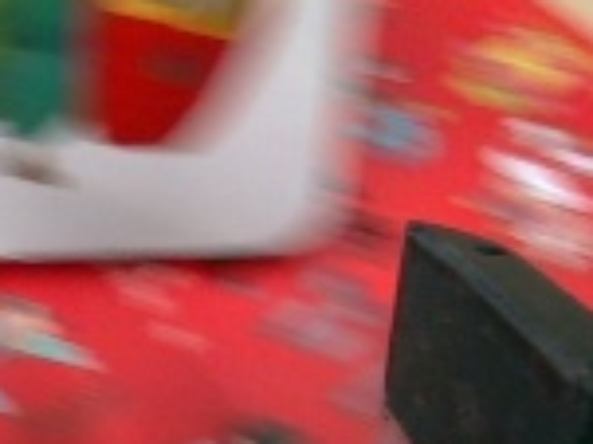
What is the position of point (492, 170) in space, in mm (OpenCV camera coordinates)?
(33, -9, 163)

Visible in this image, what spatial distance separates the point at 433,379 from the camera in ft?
0.309

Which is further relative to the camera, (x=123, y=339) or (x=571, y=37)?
(x=571, y=37)

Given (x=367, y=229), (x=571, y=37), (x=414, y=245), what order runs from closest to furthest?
(x=414, y=245) < (x=367, y=229) < (x=571, y=37)

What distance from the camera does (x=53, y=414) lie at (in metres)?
0.122

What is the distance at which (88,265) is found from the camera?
0.137 metres

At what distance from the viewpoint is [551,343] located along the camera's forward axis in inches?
3.04

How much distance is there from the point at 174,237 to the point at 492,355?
2.59 inches

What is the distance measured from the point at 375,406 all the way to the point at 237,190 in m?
0.039

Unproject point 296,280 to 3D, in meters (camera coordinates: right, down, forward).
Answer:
(-0.001, 0.010, 0.143)

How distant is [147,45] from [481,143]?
0.227ft

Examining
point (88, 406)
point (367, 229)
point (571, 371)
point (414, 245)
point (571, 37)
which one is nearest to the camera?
point (571, 371)

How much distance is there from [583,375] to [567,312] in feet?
0.034

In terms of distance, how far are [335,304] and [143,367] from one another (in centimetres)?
3.3

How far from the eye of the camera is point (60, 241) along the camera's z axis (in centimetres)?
13.3

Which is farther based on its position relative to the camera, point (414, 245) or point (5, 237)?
point (5, 237)

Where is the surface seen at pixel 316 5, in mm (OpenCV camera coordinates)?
(2, -32, 130)

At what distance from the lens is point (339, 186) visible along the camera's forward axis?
0.155 metres

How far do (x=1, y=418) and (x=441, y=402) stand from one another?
0.209 feet

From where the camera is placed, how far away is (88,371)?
127 mm

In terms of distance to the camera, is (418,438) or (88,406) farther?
(88,406)

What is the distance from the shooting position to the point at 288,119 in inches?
5.35

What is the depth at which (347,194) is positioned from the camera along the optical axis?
0.154m
